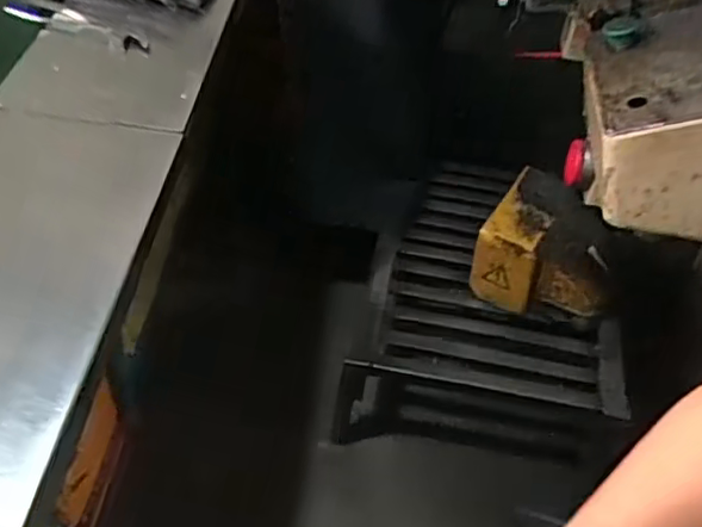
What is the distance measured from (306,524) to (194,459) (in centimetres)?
24.6

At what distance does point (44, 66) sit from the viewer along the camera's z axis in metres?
0.822

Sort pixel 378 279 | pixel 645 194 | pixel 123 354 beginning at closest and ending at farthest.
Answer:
1. pixel 645 194
2. pixel 123 354
3. pixel 378 279

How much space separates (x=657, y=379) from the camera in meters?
1.345

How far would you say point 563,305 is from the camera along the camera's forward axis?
125.6 cm

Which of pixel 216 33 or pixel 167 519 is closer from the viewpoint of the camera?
pixel 216 33

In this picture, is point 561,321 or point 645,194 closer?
point 645,194

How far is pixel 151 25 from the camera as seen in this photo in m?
0.994

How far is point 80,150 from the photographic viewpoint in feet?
2.626

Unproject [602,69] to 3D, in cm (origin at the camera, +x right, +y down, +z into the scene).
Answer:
(30.0, -23.1, 85.7)

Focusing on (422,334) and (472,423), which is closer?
(422,334)

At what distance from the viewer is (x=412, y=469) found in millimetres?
1340

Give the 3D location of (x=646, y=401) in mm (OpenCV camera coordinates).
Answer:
(557, 260, 1356)

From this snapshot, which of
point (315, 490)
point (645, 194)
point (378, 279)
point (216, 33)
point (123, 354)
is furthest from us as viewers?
point (378, 279)

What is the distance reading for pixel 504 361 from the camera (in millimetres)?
1243

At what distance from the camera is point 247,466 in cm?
128.0

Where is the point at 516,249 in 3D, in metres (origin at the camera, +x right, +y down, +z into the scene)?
(0.282, -0.023, 1.221)

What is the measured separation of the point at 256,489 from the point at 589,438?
2.056 ft

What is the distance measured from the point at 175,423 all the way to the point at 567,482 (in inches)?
28.57

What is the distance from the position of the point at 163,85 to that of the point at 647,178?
0.576 metres

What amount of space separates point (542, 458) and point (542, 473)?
0.028 metres

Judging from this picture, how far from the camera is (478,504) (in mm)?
1351

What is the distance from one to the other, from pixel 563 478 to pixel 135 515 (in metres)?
0.777
